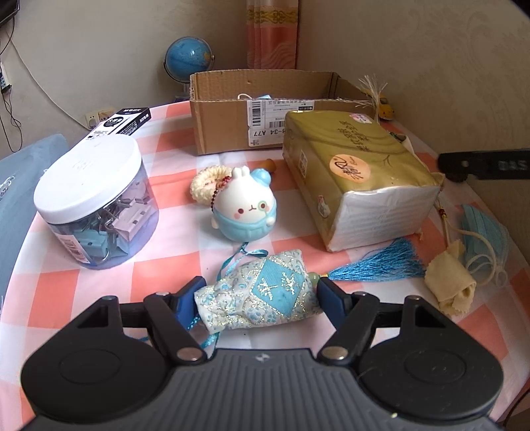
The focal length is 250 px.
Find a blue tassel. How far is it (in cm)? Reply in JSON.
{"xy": [378, 265], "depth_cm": 17.4}
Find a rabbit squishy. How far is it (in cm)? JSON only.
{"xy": [245, 209], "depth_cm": 16.1}
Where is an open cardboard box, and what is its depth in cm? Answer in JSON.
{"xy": [232, 126], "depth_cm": 25.1}
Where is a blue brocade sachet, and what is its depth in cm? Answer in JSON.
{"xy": [265, 299], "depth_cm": 12.8}
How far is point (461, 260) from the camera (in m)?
0.163
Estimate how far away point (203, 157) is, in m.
0.275
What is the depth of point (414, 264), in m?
0.174
